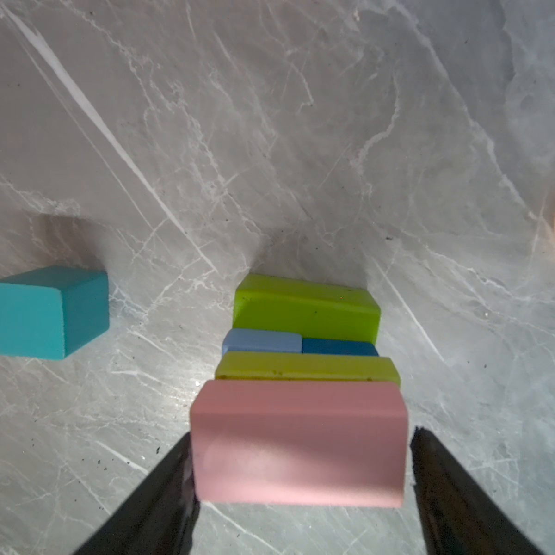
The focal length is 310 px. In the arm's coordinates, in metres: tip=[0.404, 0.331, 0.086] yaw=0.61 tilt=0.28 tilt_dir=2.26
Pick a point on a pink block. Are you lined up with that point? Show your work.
Pink block: at (288, 442)
Where the gripper would land: (304, 447)
Offset right in the picture ≈ -0.004 m
Offset up in the picture ≈ 0.006 m
Picture right, in the arm's axes = (cos(yaw), sin(yaw)) = (cos(0.61), sin(0.61)) = (0.820, 0.573)
Picture up, in the arm's axes = (-sin(yaw), cos(yaw)) = (-0.573, 0.820)
Move = offset right × picture right + offset up × picture up = -0.004 × (0.820, 0.573) + 0.006 × (-0.573, 0.820) = (-0.007, 0.003) m
New position = tip + move = (0.404, 0.331) + (-0.007, 0.003) = (0.397, 0.334) m
Distance to move = √((-0.007)² + 0.003²) = 0.008 m
Lined up (within 0.02 m)? 0.008 < 0.02, so yes
